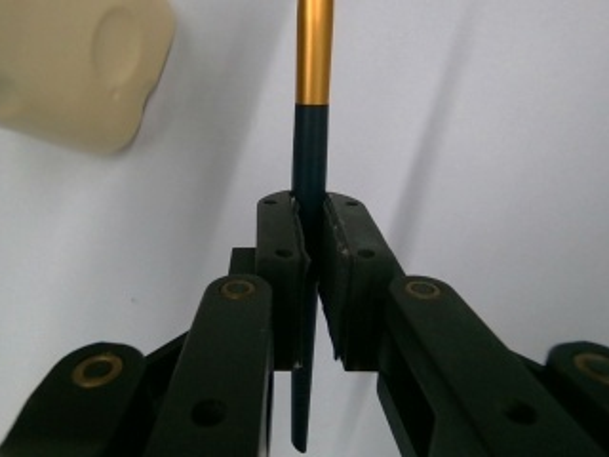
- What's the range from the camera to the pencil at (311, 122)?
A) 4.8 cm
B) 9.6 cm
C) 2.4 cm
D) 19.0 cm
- B
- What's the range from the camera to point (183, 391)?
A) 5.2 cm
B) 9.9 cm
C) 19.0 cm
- A
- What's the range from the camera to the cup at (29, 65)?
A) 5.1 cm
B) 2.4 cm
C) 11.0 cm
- C
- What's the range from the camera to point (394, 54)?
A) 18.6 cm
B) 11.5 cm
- A
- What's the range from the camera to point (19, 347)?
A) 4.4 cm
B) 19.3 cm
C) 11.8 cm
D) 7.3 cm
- B
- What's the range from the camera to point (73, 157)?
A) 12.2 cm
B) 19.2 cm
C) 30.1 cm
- B
